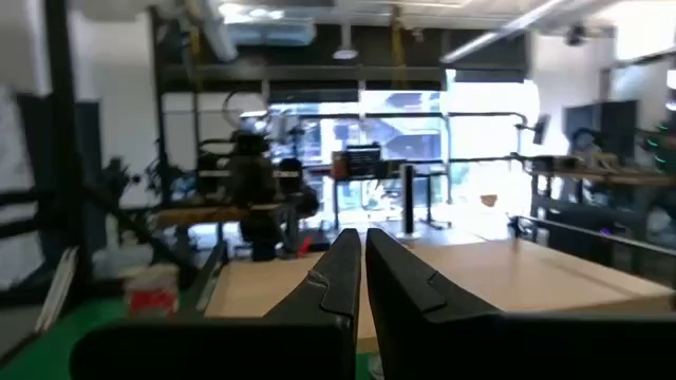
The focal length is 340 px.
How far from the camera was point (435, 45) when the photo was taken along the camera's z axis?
3.964 meters

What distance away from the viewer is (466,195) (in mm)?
4015

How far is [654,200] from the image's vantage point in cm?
253.6

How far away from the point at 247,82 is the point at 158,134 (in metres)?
1.212

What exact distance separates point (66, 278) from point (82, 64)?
3094 millimetres

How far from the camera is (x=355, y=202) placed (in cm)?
362.4

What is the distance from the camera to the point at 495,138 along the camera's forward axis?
401.1cm

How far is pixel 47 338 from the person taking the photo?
0.533 meters

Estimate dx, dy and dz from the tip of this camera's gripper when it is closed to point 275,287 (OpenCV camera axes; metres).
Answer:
(-0.071, 0.077, 0.230)

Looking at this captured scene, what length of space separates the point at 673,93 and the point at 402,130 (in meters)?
2.355

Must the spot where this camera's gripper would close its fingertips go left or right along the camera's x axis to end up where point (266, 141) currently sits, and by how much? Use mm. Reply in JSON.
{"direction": "left", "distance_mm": 143}

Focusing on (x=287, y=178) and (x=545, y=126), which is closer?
(x=287, y=178)

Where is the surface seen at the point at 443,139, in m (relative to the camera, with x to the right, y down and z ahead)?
(1.247, -0.591, 4.009)

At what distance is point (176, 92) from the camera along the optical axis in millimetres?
3357

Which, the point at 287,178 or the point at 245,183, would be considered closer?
the point at 245,183

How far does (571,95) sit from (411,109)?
171.4cm

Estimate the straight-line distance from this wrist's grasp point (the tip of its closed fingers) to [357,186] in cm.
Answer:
351.1

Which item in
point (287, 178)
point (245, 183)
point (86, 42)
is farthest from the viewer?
point (86, 42)

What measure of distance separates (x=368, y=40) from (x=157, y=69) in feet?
7.300

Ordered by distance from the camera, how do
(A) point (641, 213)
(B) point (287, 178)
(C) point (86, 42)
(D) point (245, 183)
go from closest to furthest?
(D) point (245, 183) → (B) point (287, 178) → (A) point (641, 213) → (C) point (86, 42)

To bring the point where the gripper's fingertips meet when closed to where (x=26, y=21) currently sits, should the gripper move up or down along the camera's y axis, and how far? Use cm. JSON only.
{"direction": "up", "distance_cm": 92.9}

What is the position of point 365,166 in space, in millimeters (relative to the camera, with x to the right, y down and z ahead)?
(313, -255, 3622)

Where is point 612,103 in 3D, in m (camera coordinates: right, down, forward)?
(2.592, -0.813, 3.193)

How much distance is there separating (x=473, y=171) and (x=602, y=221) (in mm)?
1451

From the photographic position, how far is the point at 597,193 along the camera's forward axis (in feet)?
9.533

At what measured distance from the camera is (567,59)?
145.97 inches

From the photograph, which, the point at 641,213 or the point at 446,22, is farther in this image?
the point at 446,22
